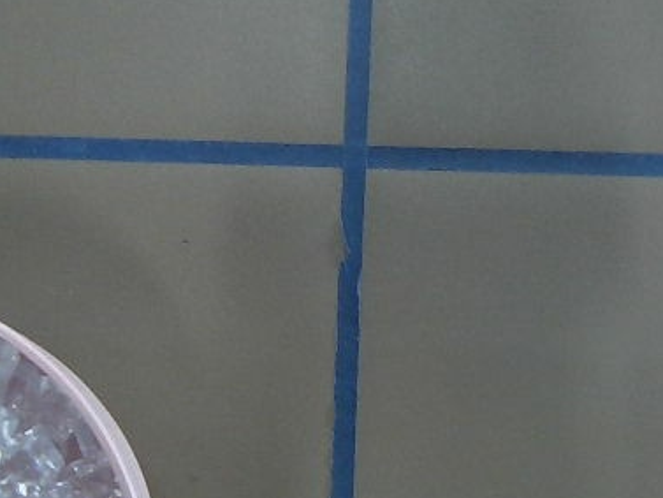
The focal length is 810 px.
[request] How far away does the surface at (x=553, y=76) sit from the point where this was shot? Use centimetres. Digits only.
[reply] 35.3
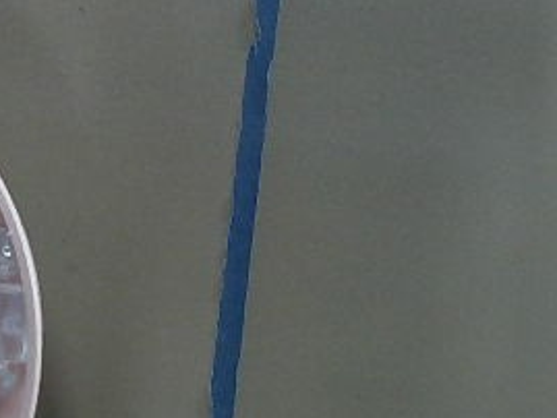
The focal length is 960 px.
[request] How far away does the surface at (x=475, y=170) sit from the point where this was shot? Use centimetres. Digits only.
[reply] 37.2
